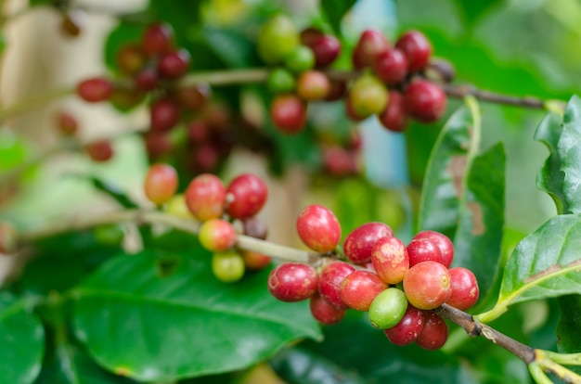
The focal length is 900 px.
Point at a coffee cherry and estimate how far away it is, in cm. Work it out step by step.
Pixel: (292, 282)
Endpoints: (268, 284), (317, 279)
Size in the image = sqrt((317 - 268)^2 + (284 - 279)^2) = 49 px
Actual size: about 1.5 cm
Depth = focal length * actual size / size in the image = 900 * 1.5 / 49 = 27.6 cm
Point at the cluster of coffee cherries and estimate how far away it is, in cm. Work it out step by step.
Pixel: (378, 279)
Endpoints: (279, 264), (474, 301)
Size in the image = sqrt((474 - 279)^2 + (301 - 264)^2) = 198 px
Actual size: about 5.6 cm
Depth = focal length * actual size / size in the image = 900 * 5.6 / 198 = 25.5 cm
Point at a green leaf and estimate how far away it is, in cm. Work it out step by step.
Pixel: (181, 317)
Endpoints: (73, 312), (318, 328)
Size in the image = sqrt((318 - 73)^2 + (328 - 312)^2) = 246 px
Actual size: about 8.9 cm
Depth = focal length * actual size / size in the image = 900 * 8.9 / 246 = 32.6 cm
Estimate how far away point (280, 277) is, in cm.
27.2
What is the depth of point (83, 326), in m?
0.345
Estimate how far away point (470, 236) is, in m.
0.328
